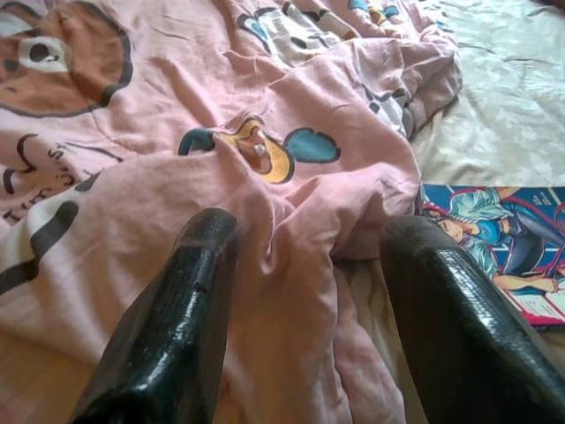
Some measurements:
distance camera to the point at column 214, row 84 (m) ... 0.392
the point at column 78, row 359 distance from lens (m) ... 0.176
the point at column 523, row 292 z distance from camera (m) ... 0.291
the point at column 177, row 129 range from camera (m) ... 0.329
